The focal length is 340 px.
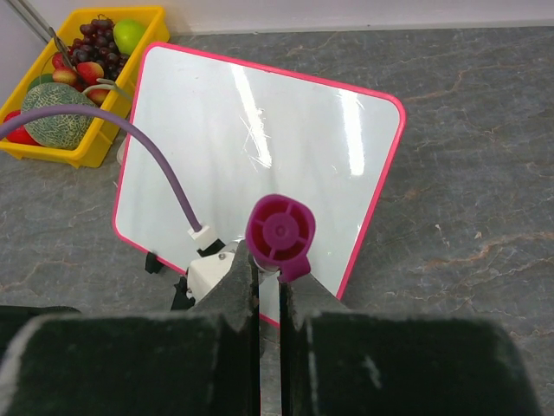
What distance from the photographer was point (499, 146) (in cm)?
46.7

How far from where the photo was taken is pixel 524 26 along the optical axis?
1.809ft

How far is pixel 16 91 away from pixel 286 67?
53.3 cm

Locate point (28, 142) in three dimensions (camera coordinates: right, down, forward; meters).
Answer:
(-0.448, -0.120, 0.608)

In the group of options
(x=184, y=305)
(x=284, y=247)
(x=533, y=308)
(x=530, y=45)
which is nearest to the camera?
(x=284, y=247)

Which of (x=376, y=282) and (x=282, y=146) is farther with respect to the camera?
(x=376, y=282)

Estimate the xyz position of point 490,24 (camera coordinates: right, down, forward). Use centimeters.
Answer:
(36.5, -31.2, 56.9)

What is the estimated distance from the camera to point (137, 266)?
504 millimetres

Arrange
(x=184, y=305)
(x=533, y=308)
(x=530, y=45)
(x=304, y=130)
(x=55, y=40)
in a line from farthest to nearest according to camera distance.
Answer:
(x=55, y=40) > (x=530, y=45) > (x=533, y=308) > (x=304, y=130) > (x=184, y=305)

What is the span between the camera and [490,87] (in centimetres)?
51.3

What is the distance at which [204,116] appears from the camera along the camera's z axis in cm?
38.7

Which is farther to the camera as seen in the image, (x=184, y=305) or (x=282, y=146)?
(x=282, y=146)

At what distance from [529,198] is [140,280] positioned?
0.539 metres

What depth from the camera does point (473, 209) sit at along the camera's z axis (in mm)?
437

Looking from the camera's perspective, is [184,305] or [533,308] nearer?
[184,305]

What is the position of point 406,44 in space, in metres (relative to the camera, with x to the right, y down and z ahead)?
(0.228, -0.285, 0.585)

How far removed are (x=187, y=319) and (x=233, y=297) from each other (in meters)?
0.053

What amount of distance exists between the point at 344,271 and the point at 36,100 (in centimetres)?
54.1

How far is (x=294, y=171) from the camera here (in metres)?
0.357

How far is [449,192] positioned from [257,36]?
1.561 ft

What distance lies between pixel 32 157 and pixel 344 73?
599 mm

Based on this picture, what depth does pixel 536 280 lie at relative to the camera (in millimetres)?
387

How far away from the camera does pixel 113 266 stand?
51.1cm
